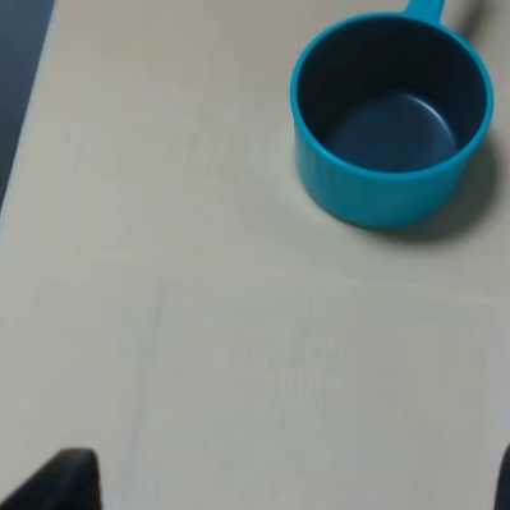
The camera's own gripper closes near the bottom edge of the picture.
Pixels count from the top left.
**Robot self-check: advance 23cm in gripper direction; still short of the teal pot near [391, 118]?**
Yes.

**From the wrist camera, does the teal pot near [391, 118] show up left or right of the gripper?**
Right.

